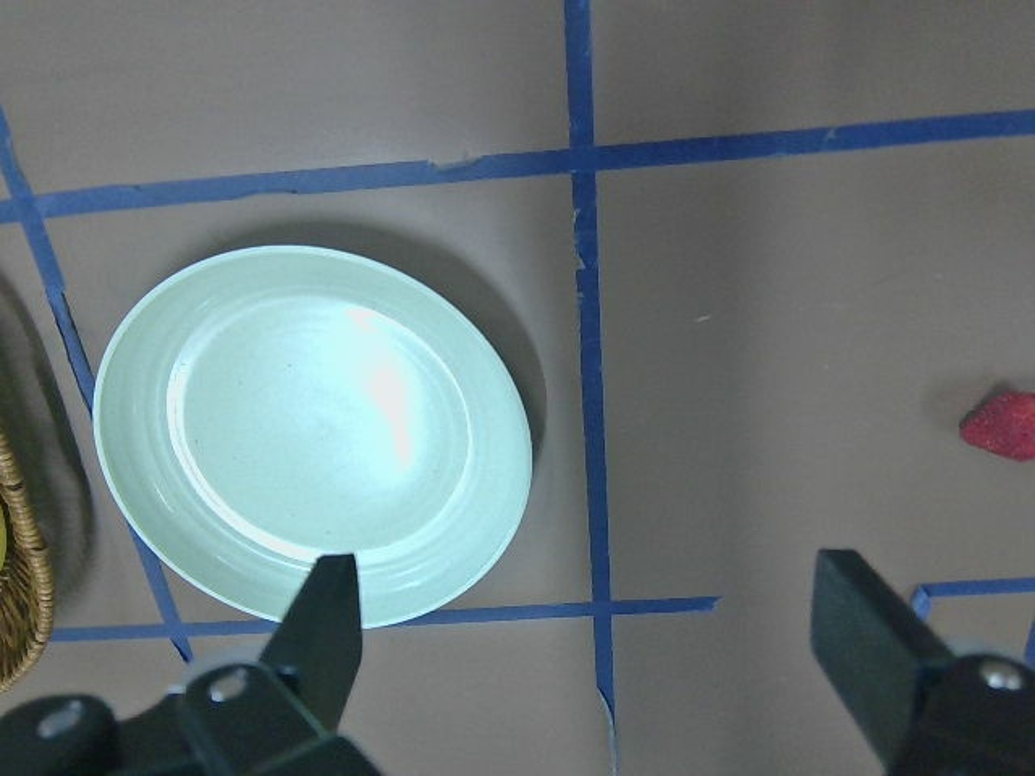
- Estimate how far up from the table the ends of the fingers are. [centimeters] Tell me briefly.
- The fingertips are 19.0 cm off the table.
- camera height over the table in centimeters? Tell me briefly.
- The camera is 31.8 cm above the table.
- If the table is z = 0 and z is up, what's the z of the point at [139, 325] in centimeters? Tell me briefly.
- The point at [139, 325] is 2.2 cm above the table.
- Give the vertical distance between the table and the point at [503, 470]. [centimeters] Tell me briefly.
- Measured up from the table, the point at [503, 470] is at 1.7 cm.
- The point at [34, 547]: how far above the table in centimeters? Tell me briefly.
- The point at [34, 547] is 3.7 cm above the table.
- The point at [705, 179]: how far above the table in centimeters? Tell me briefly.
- Measured up from the table, the point at [705, 179] is at 0.0 cm.
